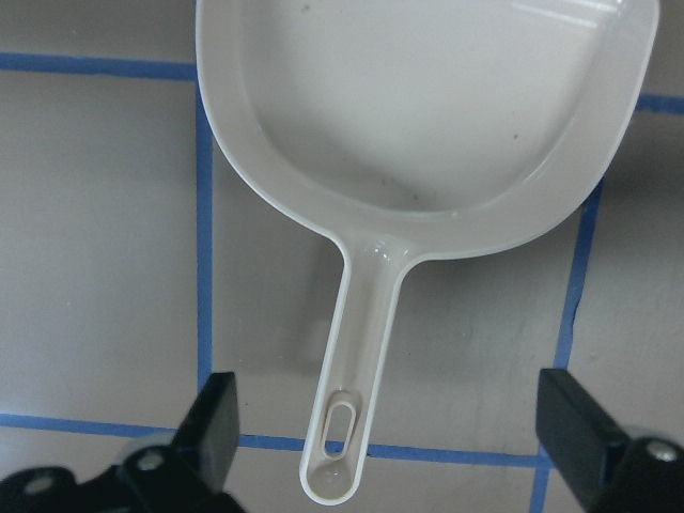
The photo places the point at 525,435 at a depth of 13.5 inches.
Of the point at 341,305 and the point at 72,313, the camera is farther from the point at 72,313.
The point at 352,257 lies at a distance from the point at 433,352 of about 4.5 inches.
In this image, the depth of the point at 149,57 is roughly 11.5 inches.
